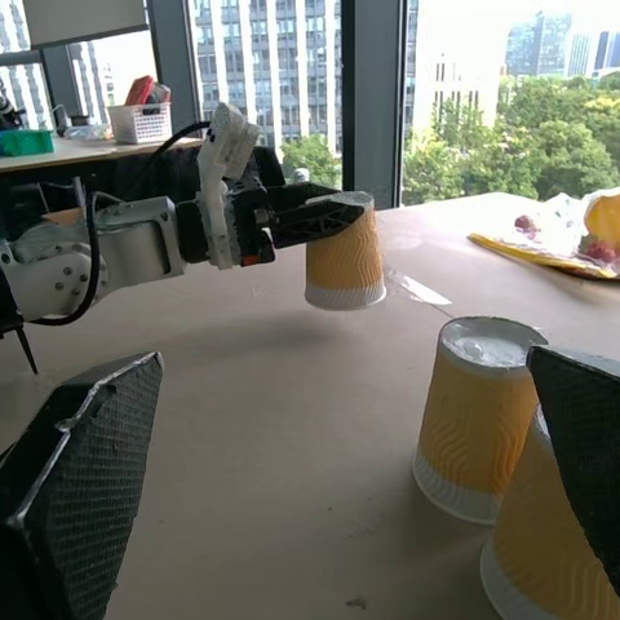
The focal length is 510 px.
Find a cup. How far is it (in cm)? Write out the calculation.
Position in the image: (482, 399)
Endpoints: (458, 517), (498, 317)
Size in the image = sqrt((498 - 458)^2 + (517 - 317)^2) = 204 px
Physical size ≈ 10.4 cm
Distance from the camera = focal length * physical size / size in the image = 510 * 10.4 / 204 = 26.0 cm
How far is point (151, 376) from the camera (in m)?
0.10
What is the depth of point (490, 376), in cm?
23.2
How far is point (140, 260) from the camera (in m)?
0.37
